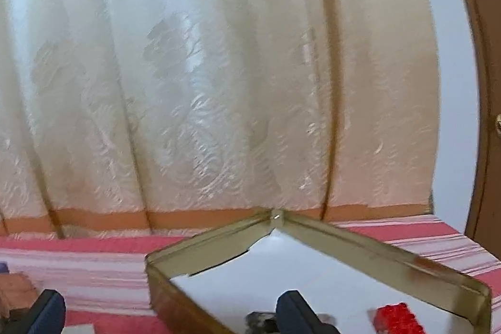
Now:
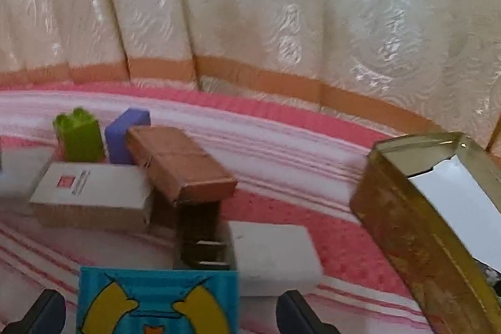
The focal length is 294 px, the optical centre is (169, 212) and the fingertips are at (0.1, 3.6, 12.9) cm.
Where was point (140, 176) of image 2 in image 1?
out of view
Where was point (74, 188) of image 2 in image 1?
out of view
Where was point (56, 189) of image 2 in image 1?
out of view
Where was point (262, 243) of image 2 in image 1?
out of view
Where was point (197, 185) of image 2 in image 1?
[19, 308]
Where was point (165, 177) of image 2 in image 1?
[4, 305]
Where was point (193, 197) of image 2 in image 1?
[19, 316]
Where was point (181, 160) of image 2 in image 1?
[15, 294]
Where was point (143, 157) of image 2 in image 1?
out of view
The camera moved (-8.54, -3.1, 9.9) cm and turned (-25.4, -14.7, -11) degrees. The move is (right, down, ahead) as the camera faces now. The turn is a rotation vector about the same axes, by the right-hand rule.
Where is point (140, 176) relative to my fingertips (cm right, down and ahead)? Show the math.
Match in image 1: out of view, so can't triangulate
Estimated depth ≈ 18.4 cm
Right of the camera = (x - centre x) * depth / focal length = (140 - 169) * 18.4 / 294 = -1.8 cm
Down from the camera = (y - centre y) * depth / focal length = (176 - 212) * 18.4 / 294 = -2.3 cm
From the fingertips = (right, down, depth) - fingertips = (-1.8, -2.3, 18.4) - (0.1, 3.6, 12.9) = (-1.9, -5.9, 5.5) cm
Is that point where the fingertips would close? no
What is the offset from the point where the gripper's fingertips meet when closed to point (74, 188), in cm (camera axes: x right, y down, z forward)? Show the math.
Match in image 1: out of view, so can't triangulate
Estimated depth ≈ 18.0 cm
Right of the camera ≈ -6.1 cm
Down from the camera ≈ -1.5 cm
From the fingertips = (right, down, depth) - fingertips = (-6.1, -1.5, 18.0) - (0.1, 3.6, 12.9) = (-6.2, -5.1, 5.1) cm
Is that point where the fingertips would close? no
